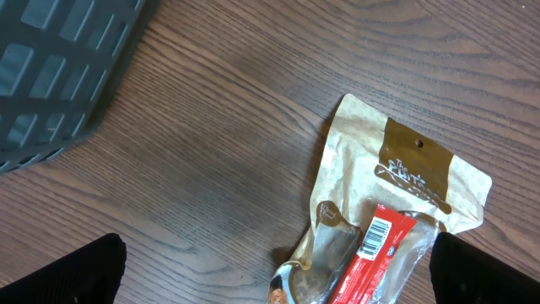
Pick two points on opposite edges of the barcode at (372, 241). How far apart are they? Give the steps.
Actual size ~ 3.2 cm
Edges: (366, 257), (383, 220)
Size in pixels = sqrt((383 - 366)**2 + (257 - 220)**2) = 41 px
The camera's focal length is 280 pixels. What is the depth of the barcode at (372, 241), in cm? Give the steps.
Distance from the camera = focal length * actual size / size in pixels = 280 * 3.2 / 41 = 21.9 cm
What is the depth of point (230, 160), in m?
0.250
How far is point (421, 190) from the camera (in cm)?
21.4
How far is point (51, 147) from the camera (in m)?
0.186
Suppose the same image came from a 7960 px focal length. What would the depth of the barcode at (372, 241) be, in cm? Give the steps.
Distance from the camera = focal length * actual size / size in pixels = 7960 * 3.2 / 41 = 621.3 cm
